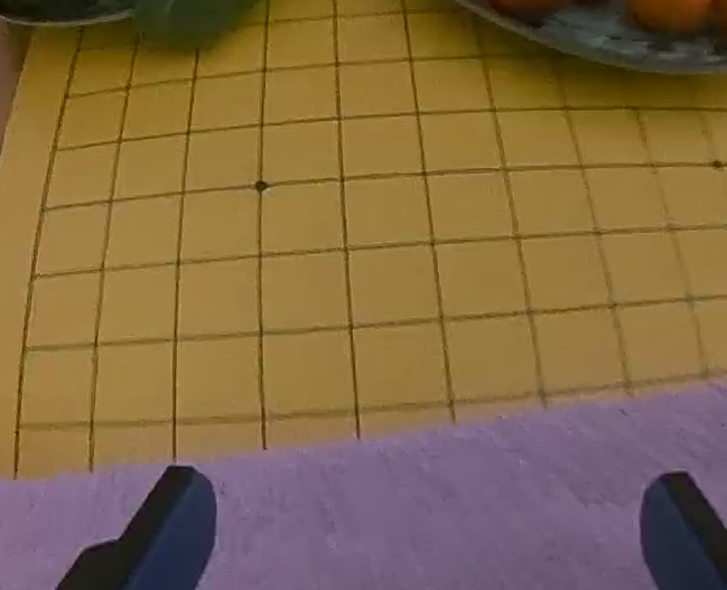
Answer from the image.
The spot at pixel (240,336) appears at a camera distance of 180 mm.
The spot at pixel (688,522) appears at a camera distance of 89 mm.
The spot at pixel (234,366) appears at a camera distance of 177 mm.
The spot at pixel (592,409) appears at a camera distance of 165 mm.
The spot at pixel (90,62) appears at a camera distance of 221 mm.
The spot at pixel (361,466) appears at a camera distance of 162 mm.
The image puts the spot at pixel (519,465) at a depth of 159 mm.
From the spot at pixel (234,366) to the spot at pixel (90,62) it is 127 mm.
